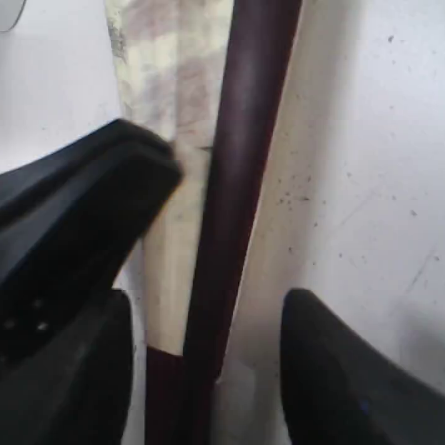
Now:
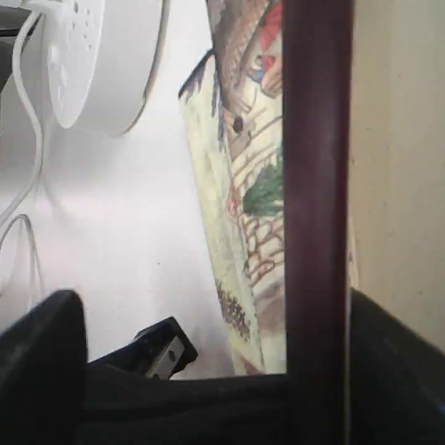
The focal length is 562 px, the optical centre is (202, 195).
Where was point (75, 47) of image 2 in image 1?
out of view
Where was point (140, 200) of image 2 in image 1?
[26, 75]
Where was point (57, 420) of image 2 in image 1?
on the gripper
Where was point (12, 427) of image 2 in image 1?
on the gripper
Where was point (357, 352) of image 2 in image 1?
on the gripper
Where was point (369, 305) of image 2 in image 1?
on the gripper
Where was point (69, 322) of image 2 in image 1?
on the gripper
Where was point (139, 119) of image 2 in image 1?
[21, 5]
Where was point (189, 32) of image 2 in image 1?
out of view
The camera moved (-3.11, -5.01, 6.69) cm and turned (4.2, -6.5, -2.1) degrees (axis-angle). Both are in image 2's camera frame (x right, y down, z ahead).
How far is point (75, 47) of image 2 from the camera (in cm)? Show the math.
Same point in image 1: out of view, so can't triangulate
Estimated depth ≈ 30.4 cm
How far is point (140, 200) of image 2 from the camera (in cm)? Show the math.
Same point in image 1: (26, 75)
Lens distortion: small
Corrected for the turn = (26, 75) rotated by (-4.2, 6.5, 2.1) degrees = (99, 115)
Disparity in y = 115 - 200 = -85 px
Pixels from centre = 115 - 195 = -80 px
Depth = (focal length * move down - pixels from centre * move ahead) / disparity = (562 * (-5.01) - (-80) * 6.69) / (-85) = (-2815.62 - (-535.2)) / (-85) = -2280.42 / (-85) = 26.8 cm
